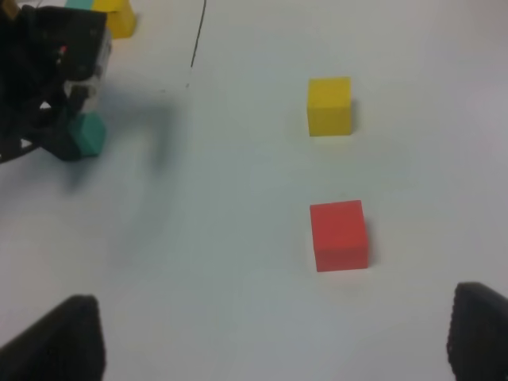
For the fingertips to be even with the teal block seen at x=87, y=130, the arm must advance 15in.
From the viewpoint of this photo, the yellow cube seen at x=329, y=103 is 18in away.
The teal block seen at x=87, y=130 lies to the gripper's left.
